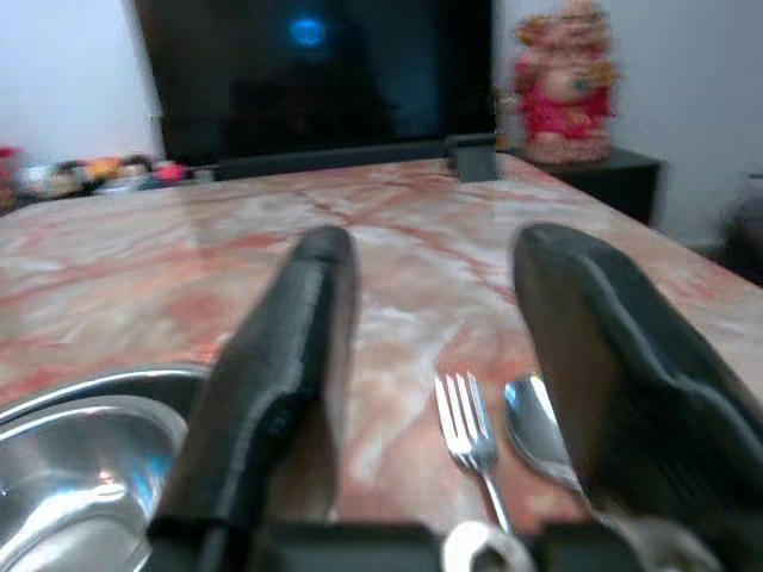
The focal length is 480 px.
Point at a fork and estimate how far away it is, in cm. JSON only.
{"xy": [470, 424], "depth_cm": 23.8}
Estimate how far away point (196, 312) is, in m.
0.383
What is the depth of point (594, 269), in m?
0.071
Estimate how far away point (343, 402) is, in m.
0.074
